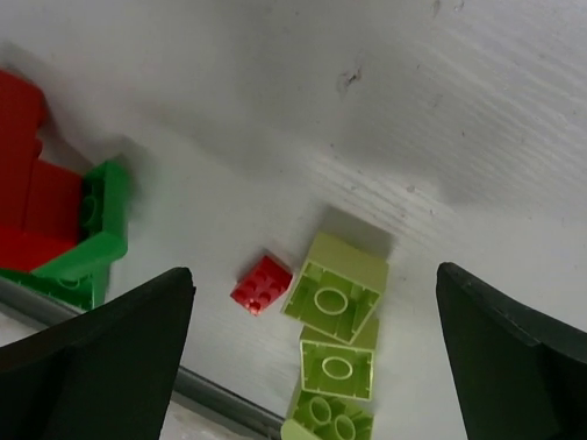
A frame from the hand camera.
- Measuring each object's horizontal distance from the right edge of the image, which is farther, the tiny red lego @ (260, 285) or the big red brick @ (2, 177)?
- the big red brick
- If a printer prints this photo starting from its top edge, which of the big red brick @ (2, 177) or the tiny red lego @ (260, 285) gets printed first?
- the big red brick
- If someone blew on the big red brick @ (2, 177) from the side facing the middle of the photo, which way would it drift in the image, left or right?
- left
